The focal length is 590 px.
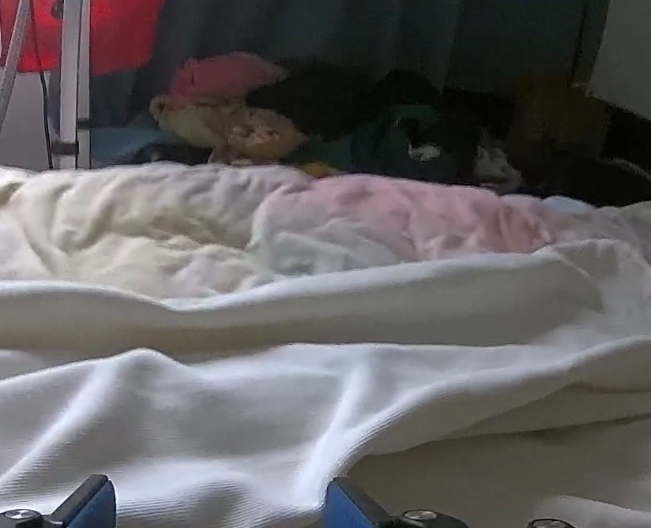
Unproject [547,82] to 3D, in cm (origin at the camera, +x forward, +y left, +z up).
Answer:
(169.9, -70.5, 57.4)

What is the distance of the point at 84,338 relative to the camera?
30.1 centimetres

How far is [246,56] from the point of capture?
4.727ft

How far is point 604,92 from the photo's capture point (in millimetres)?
1924

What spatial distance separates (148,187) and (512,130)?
4.636 feet

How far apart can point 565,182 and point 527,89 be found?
512 millimetres

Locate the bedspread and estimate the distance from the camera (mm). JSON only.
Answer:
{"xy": [137, 223], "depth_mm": 490}

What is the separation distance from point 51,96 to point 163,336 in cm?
90.9

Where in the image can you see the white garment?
[216,413]

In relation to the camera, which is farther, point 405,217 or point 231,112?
point 231,112

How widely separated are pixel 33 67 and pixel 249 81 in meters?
0.526

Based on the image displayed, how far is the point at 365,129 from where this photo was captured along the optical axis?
1.346 meters

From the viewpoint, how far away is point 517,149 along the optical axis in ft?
5.244

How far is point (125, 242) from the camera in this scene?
0.464m

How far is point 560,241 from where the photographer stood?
671mm

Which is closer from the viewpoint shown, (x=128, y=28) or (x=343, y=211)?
(x=343, y=211)

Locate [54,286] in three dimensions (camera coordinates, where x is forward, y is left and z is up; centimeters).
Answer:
(31.0, 15.2, -1.0)

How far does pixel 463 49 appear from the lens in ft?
5.873

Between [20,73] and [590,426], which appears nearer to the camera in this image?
[590,426]
